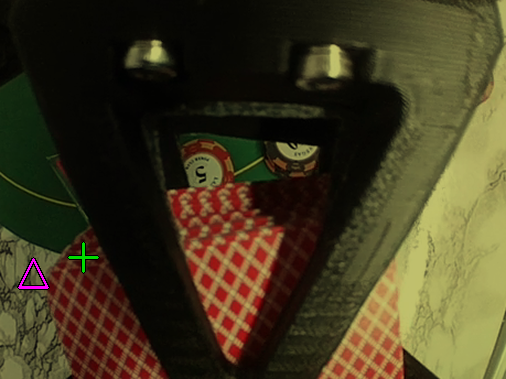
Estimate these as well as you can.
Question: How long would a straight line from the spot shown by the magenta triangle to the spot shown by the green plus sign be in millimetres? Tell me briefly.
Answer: Roughly 233 mm.

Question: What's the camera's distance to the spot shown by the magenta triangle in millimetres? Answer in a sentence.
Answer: The depth is 245 mm.

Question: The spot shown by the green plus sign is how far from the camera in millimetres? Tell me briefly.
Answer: Looks like 62 mm.

